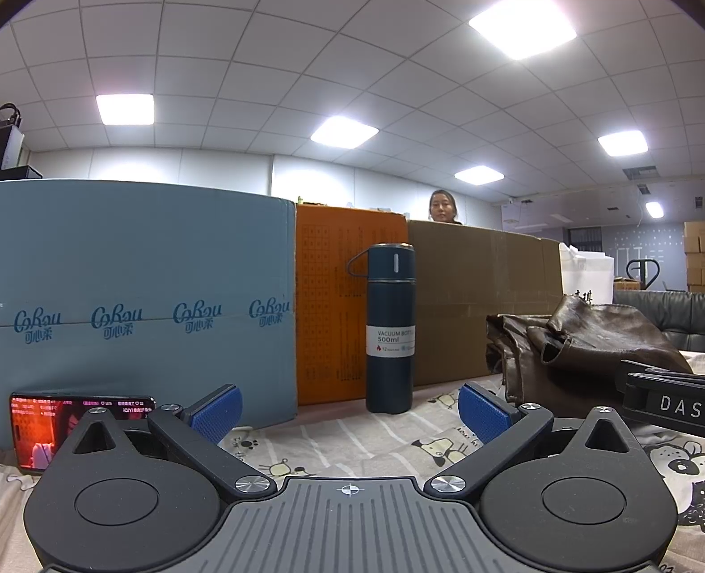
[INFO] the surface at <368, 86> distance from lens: 2526 mm
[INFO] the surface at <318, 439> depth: 324 mm
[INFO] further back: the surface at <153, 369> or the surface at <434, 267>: the surface at <434, 267>
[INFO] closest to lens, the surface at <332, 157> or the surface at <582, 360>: the surface at <582, 360>
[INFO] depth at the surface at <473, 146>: 3638 mm
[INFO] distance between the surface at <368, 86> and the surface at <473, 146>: 1734 mm
